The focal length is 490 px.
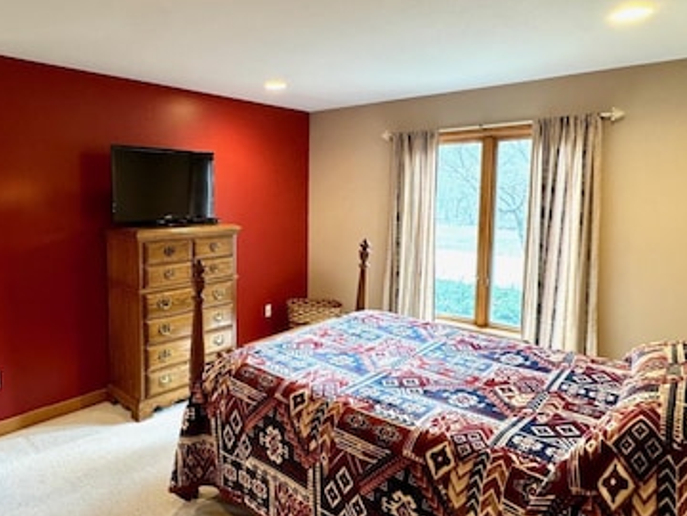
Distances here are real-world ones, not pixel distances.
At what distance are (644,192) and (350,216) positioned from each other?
7.55 ft

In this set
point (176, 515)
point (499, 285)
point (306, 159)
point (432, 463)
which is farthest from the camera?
point (306, 159)

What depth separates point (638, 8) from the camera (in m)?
2.45

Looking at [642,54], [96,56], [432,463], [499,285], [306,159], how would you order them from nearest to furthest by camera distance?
[432,463] < [96,56] < [642,54] < [499,285] < [306,159]

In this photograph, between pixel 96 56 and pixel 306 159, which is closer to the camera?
pixel 96 56

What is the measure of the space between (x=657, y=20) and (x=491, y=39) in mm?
725

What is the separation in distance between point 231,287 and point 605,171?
2752 millimetres

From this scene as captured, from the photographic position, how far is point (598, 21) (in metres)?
2.61

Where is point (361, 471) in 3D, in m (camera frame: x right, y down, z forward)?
(0.04, 0.77, 1.85)

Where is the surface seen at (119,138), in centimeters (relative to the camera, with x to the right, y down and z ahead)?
(-166, -88, 335)

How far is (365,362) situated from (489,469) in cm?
90

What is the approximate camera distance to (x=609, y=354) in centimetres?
380

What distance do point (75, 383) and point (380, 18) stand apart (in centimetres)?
303

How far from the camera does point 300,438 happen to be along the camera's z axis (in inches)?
78.5

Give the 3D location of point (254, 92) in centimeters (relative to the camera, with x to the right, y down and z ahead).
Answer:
(-78, -139, 403)

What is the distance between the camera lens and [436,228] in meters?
4.44

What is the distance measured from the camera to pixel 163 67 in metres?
3.09

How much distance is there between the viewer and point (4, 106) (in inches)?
105

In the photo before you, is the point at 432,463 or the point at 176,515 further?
the point at 176,515

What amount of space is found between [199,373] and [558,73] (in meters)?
3.15

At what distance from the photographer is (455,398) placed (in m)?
2.08

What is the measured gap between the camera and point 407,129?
176 inches

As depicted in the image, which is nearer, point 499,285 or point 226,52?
point 226,52
